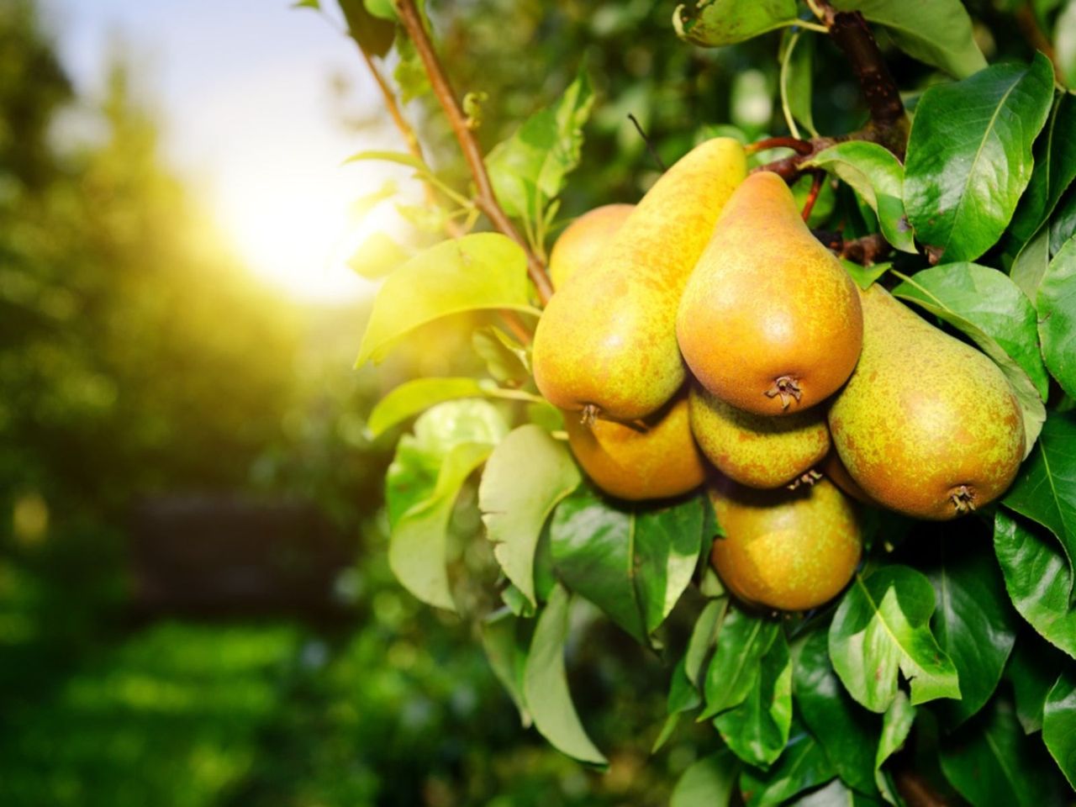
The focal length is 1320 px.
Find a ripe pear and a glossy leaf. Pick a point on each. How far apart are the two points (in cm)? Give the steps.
Ripe pear: pixel (636, 295), depth ≈ 47.5 cm
Glossy leaf: pixel (975, 155), depth ≈ 47.4 cm
Gap in the image plane ≈ 13.2 cm
Depth gap = 47.5 − 47.4 = 0.1 cm
Straight-line distance = √(gap in the image plane² + depth gap²) = √(13.2² + 0.1²) = 13.2 cm
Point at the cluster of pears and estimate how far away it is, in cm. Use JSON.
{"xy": [761, 379], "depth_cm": 44.7}
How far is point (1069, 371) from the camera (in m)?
0.440
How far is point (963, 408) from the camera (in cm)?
44.6
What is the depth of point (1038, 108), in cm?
47.2
